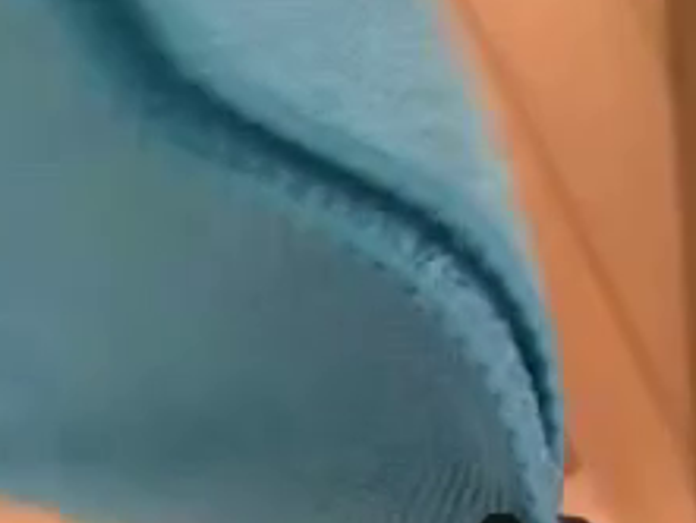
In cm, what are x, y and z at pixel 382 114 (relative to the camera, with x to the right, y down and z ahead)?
(0.7, -2.7, 19.8)

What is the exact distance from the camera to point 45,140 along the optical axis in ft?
0.646

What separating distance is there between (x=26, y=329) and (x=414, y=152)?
79mm

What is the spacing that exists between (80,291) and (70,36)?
46mm

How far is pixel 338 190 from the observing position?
185 millimetres

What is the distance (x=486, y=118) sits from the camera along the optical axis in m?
0.223

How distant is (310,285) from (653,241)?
0.309ft

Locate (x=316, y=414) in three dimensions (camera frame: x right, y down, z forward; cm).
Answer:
(-0.5, 2.7, 18.2)

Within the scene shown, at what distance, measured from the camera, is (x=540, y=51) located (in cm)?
22.9

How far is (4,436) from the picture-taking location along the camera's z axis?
0.195 metres

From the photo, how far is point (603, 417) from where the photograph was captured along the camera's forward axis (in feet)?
0.762

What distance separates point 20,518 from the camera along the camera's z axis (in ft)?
0.645

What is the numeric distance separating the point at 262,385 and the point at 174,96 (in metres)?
0.055

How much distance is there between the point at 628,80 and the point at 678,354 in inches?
2.57

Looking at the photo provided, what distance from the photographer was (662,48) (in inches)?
9.32

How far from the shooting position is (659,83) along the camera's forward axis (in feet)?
0.776

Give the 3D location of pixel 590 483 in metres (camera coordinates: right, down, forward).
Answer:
(0.057, 0.052, 0.232)

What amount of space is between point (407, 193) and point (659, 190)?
80 mm
